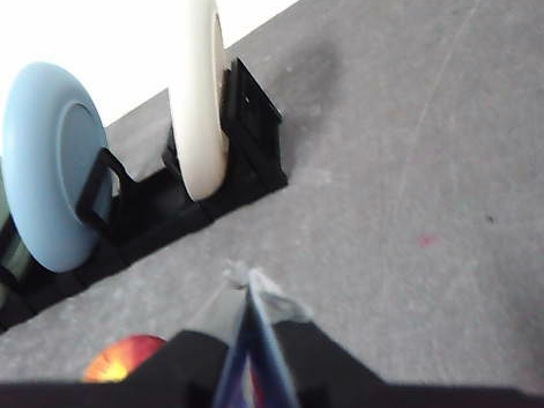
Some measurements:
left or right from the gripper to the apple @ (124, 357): left
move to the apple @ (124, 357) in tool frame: 2.8 inches left; 5.1 inches down; 5.0 inches forward
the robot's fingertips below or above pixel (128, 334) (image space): above
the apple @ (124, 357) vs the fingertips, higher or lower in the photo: lower
